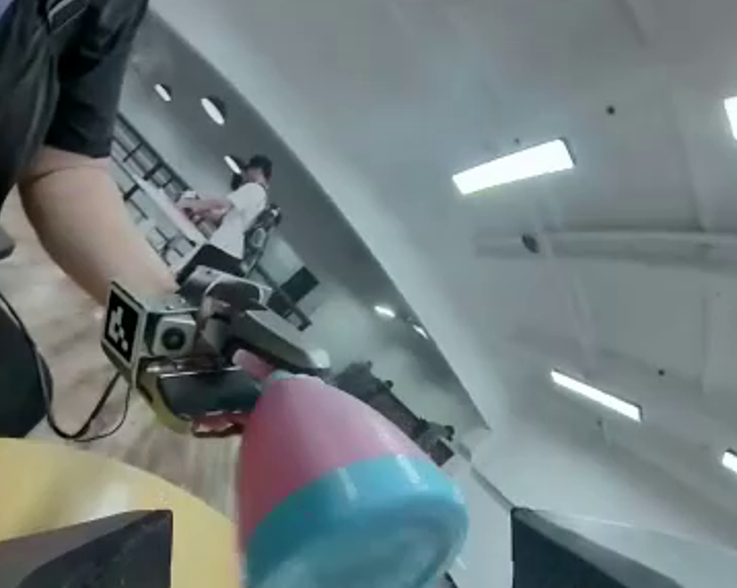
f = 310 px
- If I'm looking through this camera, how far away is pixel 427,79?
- Approximately 3.56m.
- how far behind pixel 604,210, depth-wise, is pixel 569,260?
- Pixel 569,260 is farther by 0.47m.
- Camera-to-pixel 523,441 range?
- Maybe 5.09m.
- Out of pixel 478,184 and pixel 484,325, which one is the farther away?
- Probably pixel 484,325.
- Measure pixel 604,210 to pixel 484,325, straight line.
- About 3.03m.
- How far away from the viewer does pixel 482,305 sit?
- It's 5.42m away.
